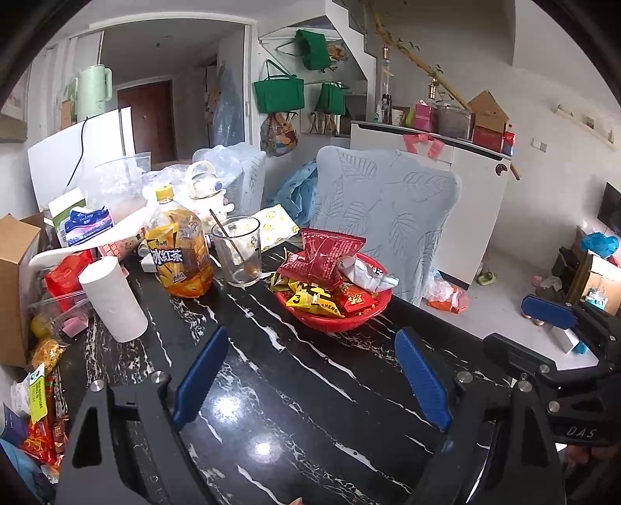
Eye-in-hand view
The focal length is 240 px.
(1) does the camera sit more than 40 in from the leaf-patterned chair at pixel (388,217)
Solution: No.
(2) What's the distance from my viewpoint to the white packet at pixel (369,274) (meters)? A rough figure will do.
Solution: Approximately 0.32 m.
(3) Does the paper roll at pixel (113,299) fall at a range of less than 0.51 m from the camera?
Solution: Yes.
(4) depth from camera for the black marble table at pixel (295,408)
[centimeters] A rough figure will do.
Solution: Approximately 24 cm.
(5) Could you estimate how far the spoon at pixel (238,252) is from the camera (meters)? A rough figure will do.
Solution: Approximately 0.38 m.
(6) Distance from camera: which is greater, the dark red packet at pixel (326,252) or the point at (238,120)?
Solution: The point at (238,120).
